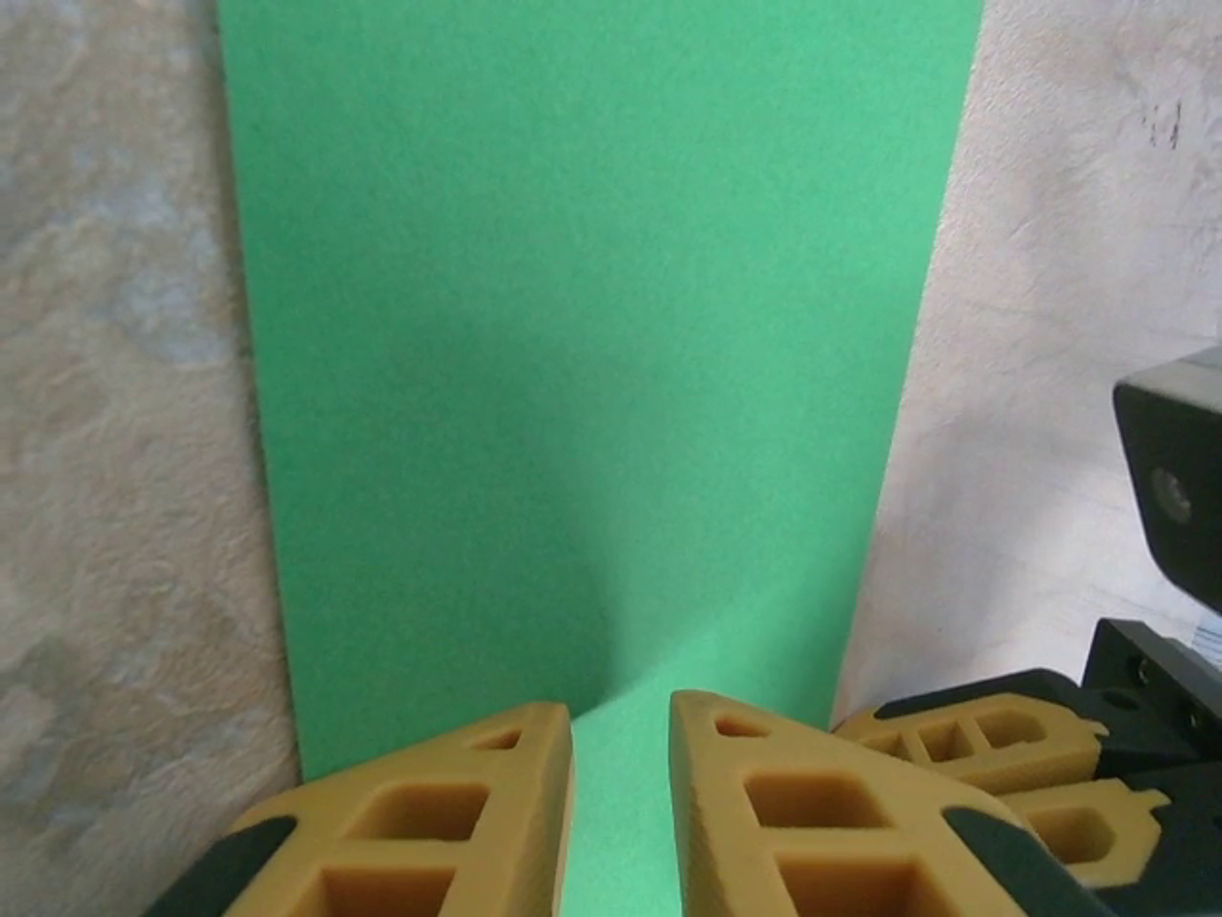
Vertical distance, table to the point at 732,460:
0mm
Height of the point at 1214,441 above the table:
40mm
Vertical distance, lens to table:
60mm
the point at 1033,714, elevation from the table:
29mm
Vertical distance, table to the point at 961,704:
17mm
